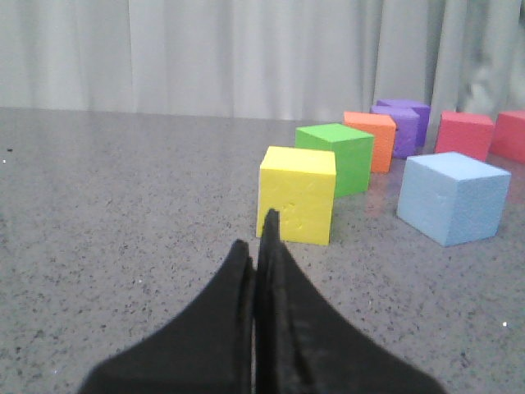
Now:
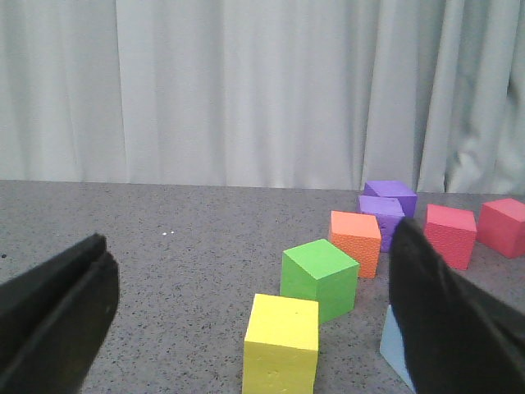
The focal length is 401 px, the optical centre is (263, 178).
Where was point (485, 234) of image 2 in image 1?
[501, 143]
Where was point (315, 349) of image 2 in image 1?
[333, 175]
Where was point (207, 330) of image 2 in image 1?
[219, 198]
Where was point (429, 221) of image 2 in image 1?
[444, 119]
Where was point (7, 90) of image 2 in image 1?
[16, 15]
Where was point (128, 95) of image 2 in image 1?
[136, 18]
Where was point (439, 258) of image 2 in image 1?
on the gripper
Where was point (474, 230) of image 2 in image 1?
[491, 124]
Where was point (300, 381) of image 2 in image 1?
[317, 214]
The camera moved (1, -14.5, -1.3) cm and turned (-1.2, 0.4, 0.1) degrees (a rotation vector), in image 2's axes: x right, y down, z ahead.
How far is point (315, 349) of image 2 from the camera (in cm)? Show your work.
In image 1: (333, 175)
Lens distortion: small
Corrected for the turn = (333, 175) rotated by (1.2, -0.4, -0.1) degrees = (330, 166)
Disparity in y = 166 - 349 = -183 px
Pixels from centre = 166 - 178 = -12 px
Depth = (focal length · move down - pixels from centre · move ahead) / disparity = (401 · (-14.5) - (-12) · (-1.3)) / (-183) = (-5814.5 - 15.6) / (-183) = -5830.1 / (-183) = 31.9 cm
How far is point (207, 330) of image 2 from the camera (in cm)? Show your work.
In image 1: (219, 198)
Lens distortion: small
Corrected for the turn = (219, 198) rotated by (1.2, -0.4, -0.1) degrees = (216, 190)
Disparity in y = 190 - 330 = -140 px
Pixels from centre = 190 - 178 = 12 px
Depth = (focal length · move down - pixels from centre · move ahead) / disparity = (401 · (-14.5) - 12 · (-1.3)) / (-140) = (-5814.5 - (-15.6)) / (-140) = -5798.9 / (-140) = 41.4 cm
